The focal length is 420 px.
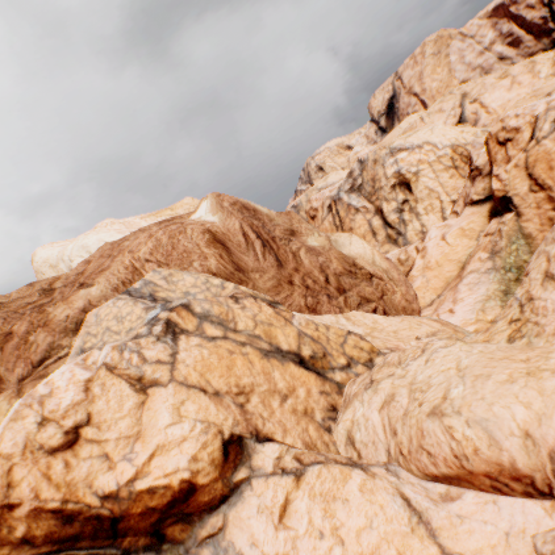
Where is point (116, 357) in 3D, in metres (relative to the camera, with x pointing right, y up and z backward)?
(-3.63, -1.85, -9.76)

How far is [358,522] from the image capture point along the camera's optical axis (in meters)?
7.04

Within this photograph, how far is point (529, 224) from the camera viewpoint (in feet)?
78.1

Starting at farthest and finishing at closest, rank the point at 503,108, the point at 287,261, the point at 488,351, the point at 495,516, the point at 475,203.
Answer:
1. the point at 503,108
2. the point at 475,203
3. the point at 287,261
4. the point at 488,351
5. the point at 495,516

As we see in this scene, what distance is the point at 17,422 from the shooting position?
8.01 metres

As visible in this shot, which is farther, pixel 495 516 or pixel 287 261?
pixel 287 261

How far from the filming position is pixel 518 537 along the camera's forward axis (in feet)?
19.9

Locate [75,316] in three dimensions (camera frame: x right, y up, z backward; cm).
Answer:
(-701, -143, -1526)

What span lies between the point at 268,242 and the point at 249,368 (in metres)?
9.18

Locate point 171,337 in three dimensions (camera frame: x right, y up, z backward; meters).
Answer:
(-2.54, -1.49, -10.37)

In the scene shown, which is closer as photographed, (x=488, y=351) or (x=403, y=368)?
(x=488, y=351)

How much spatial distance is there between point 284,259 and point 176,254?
15.4 feet

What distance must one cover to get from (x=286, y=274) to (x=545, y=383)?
41.0 ft

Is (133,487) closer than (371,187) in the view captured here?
Yes

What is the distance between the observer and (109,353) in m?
9.81

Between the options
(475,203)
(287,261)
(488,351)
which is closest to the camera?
(488,351)

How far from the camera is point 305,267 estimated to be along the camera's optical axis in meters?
19.2

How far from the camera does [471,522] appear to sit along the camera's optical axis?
649cm

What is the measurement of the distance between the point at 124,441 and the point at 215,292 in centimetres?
588

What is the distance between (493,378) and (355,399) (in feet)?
12.3

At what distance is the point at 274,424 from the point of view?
9.37 meters

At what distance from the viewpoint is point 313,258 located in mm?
20111

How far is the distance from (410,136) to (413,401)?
40498 millimetres
